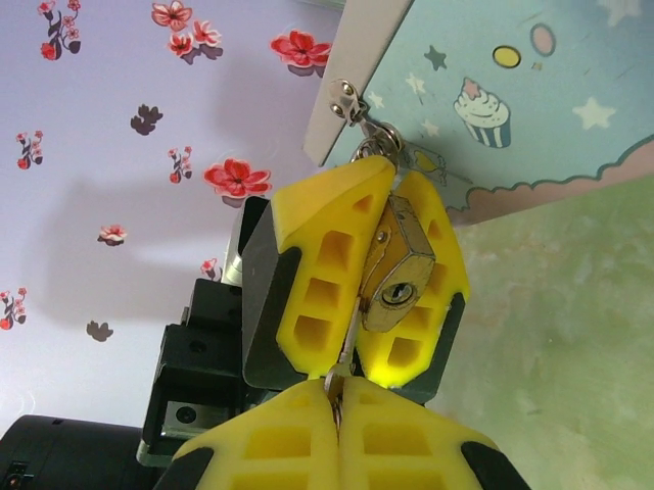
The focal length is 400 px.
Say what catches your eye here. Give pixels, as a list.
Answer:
- key [345, 352]

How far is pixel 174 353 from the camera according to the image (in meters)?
0.129

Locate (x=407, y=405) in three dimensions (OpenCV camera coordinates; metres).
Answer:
(0.015, 0.031, 0.076)

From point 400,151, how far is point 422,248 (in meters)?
0.052

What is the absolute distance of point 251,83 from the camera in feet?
2.392

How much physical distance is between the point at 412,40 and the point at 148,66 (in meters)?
0.741

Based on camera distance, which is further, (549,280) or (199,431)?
(549,280)

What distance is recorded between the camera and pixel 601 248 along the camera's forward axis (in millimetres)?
179

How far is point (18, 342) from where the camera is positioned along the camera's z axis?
0.636 m

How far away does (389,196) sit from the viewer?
0.368ft

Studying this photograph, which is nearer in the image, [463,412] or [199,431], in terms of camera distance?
[199,431]

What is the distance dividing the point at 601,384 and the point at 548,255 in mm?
70

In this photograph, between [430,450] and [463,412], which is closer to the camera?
[430,450]

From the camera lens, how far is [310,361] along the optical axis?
109mm

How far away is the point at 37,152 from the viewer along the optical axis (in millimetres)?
664

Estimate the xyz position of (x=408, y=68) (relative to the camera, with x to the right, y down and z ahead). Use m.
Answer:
(0.022, -0.050, 0.111)

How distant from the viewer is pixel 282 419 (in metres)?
0.073

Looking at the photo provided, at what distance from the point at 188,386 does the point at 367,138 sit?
104 mm
